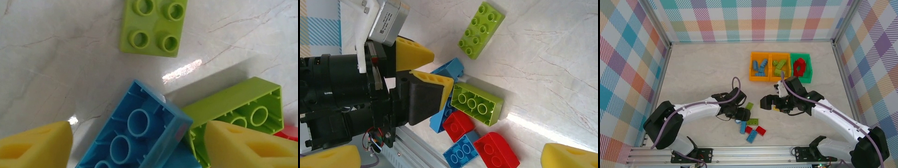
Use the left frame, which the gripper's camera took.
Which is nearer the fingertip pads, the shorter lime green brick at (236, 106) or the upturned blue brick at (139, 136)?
The upturned blue brick
